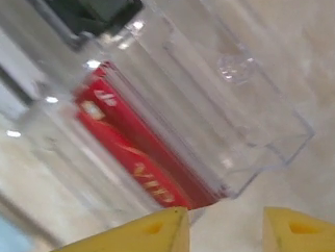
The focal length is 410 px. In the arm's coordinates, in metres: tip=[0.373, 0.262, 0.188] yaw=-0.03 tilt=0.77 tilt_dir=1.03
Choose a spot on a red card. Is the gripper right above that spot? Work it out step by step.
Red card: at (136, 151)
Spot straight below the gripper: (99, 182)
Gap right in the picture ≈ 0.010 m
Gap up in the picture ≈ 0.018 m
Picture right, in the arm's axes = (cos(yaw), sin(yaw)) = (cos(-0.03), sin(-0.03)) = (1.000, -0.030)
Picture up, in the arm's axes = (-sin(yaw), cos(yaw)) = (0.030, 1.000)
Move = gap right × picture right + gap up × picture up = 0.010 × (1.000, -0.030) + 0.018 × (0.030, 1.000) = (0.011, 0.018) m
Target = tip + move = (0.373, 0.262) + (0.011, 0.018) = (0.384, 0.280) m
Distance to move = √(0.011² + 0.018²) = 0.021 m
Lined up (within 0.02 m)? 0.021 ≥ 0.02, so no
